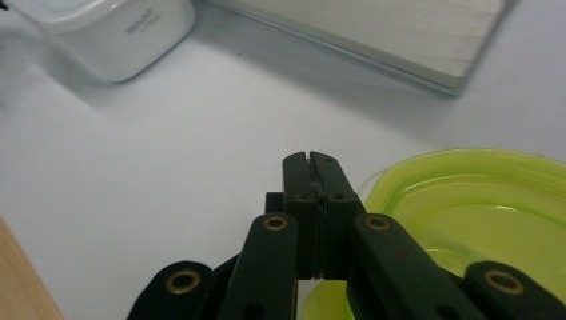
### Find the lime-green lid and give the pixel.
[481, 200]

